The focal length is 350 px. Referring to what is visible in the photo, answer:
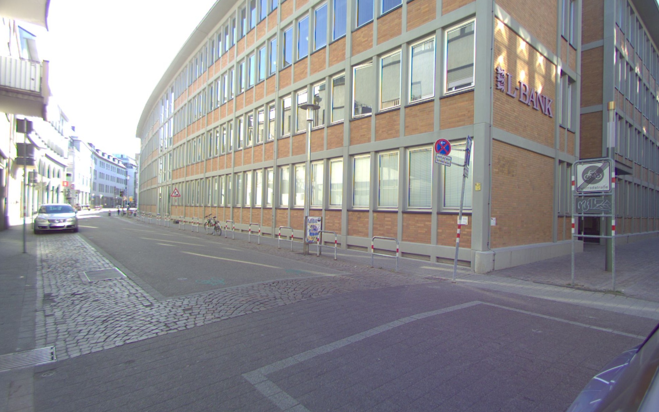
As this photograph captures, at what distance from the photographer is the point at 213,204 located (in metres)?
24.0

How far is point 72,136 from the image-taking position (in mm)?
76875

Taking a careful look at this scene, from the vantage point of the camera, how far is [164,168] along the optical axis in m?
37.2

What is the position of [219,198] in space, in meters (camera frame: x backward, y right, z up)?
(-22.92, -7.25, 0.50)

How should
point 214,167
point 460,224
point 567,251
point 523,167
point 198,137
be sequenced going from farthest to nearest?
point 198,137 > point 214,167 > point 567,251 > point 523,167 > point 460,224

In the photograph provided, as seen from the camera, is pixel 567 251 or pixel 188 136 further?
pixel 188 136

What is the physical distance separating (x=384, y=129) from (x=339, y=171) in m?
2.67

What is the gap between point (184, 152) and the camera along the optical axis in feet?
98.2

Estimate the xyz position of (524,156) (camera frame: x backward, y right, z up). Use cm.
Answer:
(-1084, 596, 146)

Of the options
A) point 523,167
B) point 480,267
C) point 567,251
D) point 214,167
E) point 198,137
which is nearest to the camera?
point 480,267

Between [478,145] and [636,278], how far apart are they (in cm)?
472

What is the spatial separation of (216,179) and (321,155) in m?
11.4

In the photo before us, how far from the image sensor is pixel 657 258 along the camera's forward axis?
490 inches

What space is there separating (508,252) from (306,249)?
598 centimetres

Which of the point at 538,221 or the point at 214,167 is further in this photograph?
the point at 214,167

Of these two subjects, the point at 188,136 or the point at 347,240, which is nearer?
the point at 347,240

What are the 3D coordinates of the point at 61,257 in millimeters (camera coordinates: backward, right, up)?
(-9425, -7284, -1346)

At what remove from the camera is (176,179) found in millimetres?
31456

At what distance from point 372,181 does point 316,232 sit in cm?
256

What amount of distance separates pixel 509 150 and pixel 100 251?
12.5 metres

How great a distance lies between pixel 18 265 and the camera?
808cm

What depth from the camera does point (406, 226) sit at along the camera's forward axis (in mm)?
11050

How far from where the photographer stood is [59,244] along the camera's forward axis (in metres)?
12.2
